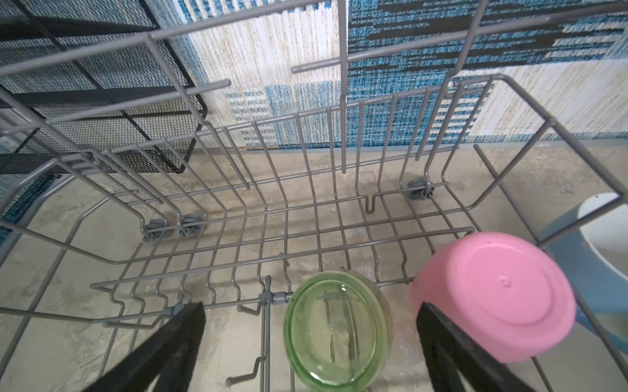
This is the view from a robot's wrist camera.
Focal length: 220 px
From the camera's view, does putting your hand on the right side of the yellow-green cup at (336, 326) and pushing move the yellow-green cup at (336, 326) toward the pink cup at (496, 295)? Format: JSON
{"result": "no"}
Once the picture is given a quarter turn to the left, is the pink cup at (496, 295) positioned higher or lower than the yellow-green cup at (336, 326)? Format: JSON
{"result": "higher"}
